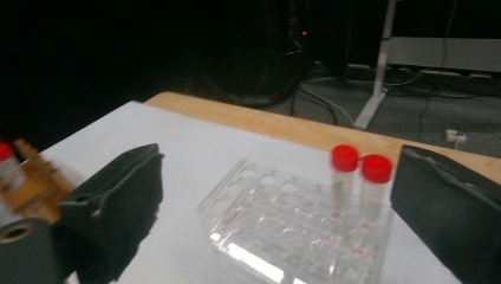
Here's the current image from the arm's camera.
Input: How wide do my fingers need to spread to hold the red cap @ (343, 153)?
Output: 19 mm
